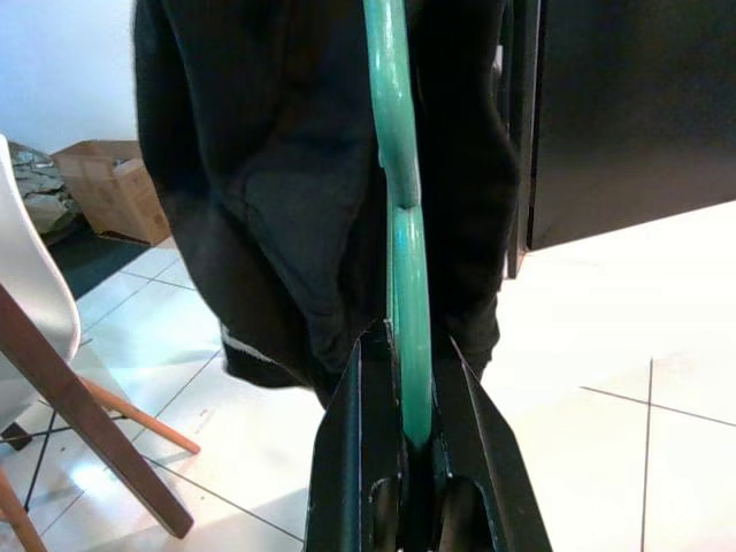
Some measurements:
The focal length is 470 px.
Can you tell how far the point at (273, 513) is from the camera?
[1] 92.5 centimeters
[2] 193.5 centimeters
[1] 92.5 centimeters
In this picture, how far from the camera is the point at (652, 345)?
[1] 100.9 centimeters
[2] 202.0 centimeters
[1] 100.9 centimeters
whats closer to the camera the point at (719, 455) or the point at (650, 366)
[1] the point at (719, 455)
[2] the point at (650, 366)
[1] the point at (719, 455)
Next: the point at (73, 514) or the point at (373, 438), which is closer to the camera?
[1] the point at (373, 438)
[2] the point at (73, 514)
[1] the point at (373, 438)
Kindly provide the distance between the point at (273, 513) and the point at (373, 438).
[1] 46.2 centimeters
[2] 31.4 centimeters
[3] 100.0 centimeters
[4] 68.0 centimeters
[3] 100.0 centimeters
